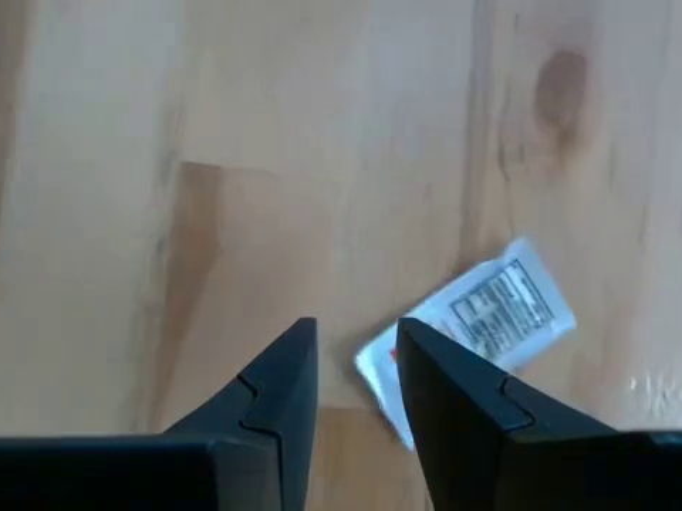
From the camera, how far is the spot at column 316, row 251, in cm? 12.9 centimeters
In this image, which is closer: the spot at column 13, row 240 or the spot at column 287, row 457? the spot at column 287, row 457
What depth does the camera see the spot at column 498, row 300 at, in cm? 13.7 centimeters
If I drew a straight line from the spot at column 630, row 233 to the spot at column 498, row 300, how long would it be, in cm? 4.9 centimeters
